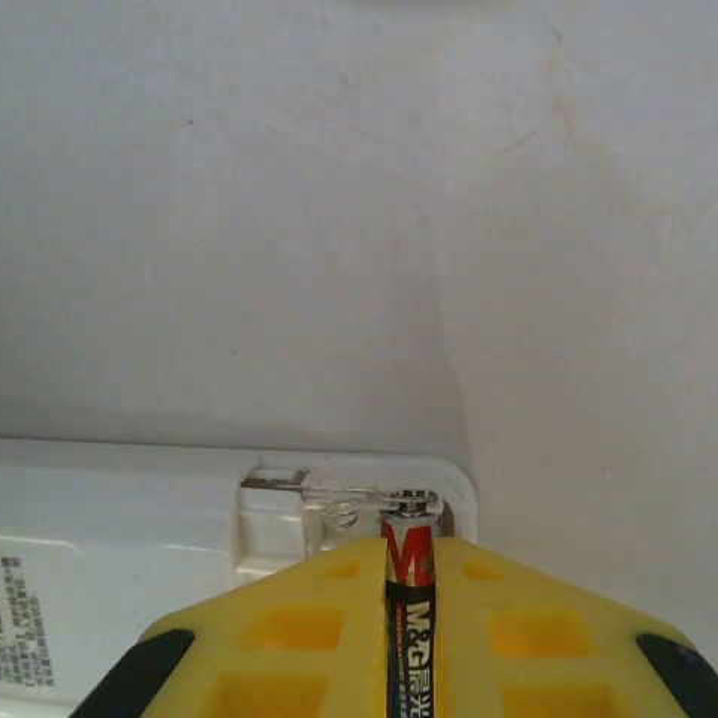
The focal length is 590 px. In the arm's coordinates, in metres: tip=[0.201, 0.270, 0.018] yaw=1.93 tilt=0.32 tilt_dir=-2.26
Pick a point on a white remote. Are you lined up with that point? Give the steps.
White remote: at (66, 555)
Going straight down, the gripper lands at: (413, 569)
Error right in the picture ≈ -0.056 m
Error up in the picture ≈ 0.001 m
Picture right, in the arm's axes = (cos(yaw), sin(yaw)) = (cos(1.93), sin(1.93)) = (-0.352, 0.936)
Picture up, in the arm's axes = (-sin(yaw), cos(yaw)) = (-0.936, -0.352)
Move = error right · picture right + error up · picture up = -0.056 · (-0.352, 0.936) + 0.001 · (-0.936, -0.352) = (0.019, -0.053) m
New position = tip + move = (0.201, 0.270) + (0.019, -0.053) = (0.220, 0.217) m
Length of the move = √(0.019² + (-0.053)²) = 0.056 m
Lined up (within 0.02 m)? 0.056 ≥ 0.02, so no
